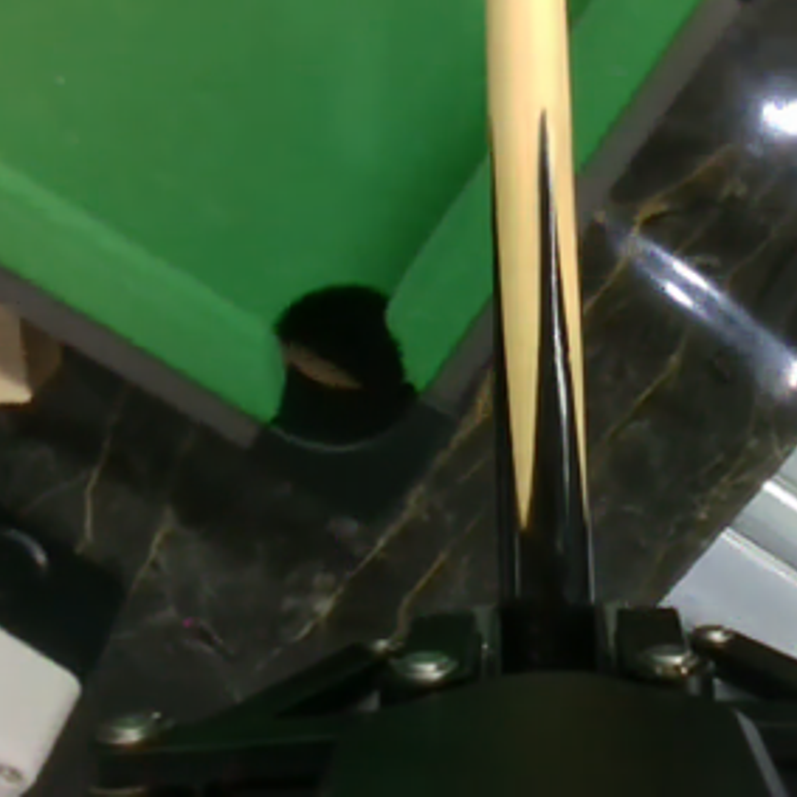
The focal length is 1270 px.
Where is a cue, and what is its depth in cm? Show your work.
Position in the image: (544, 519)
Opposite edges: (492, 196), (571, 192)
Size in the image = √((571 − 492)² + (196 − 192)²) = 79 px
Physical size ≈ 1.0 cm
Distance = focal length × physical size / size in the image = 1270 × 1.0 / 79 = 16.1 cm
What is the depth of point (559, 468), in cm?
16.2
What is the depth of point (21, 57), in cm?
28.9
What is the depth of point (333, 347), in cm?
32.3
